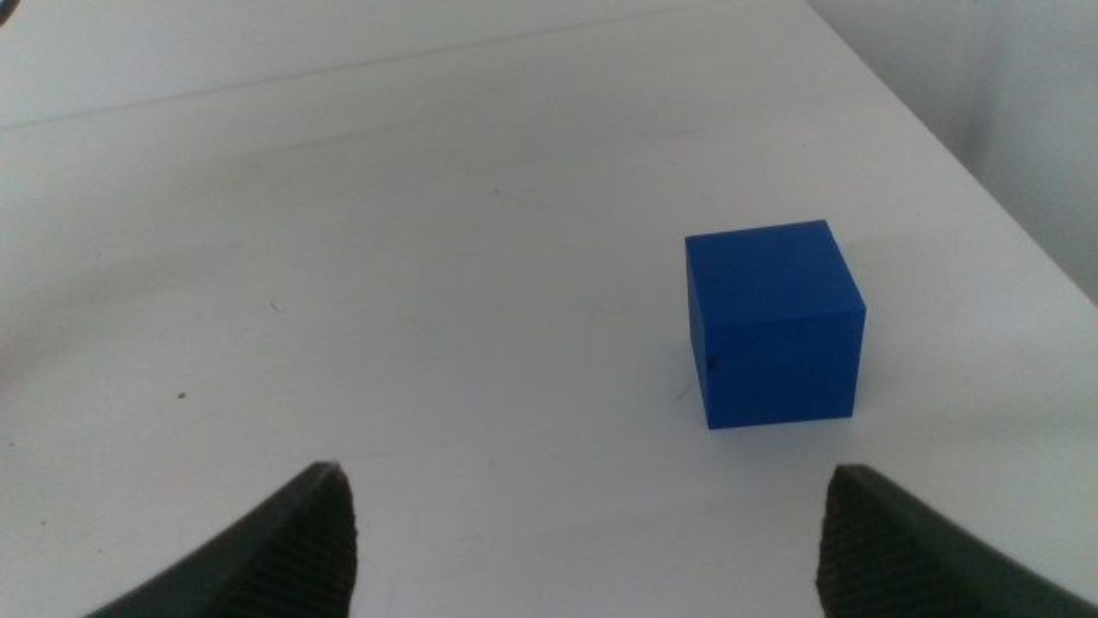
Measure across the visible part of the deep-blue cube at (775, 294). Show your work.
Real size ≈ 6.8 cm
Opposite edges: (769, 227), (787, 420)
Size in the image = √((787 - 769)² + (420 - 227)²) = 194 px
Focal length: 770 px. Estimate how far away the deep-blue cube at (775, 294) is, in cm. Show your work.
Depth = focal length × real size / size in the image = 770 × 6.8 / 194 = 27.0 cm
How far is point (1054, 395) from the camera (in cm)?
26.6
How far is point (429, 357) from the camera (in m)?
0.333
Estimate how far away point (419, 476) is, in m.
0.284
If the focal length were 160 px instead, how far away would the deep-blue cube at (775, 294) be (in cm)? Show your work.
Depth = focal length × real size / size in the image = 160 × 6.8 / 194 = 5.6 cm
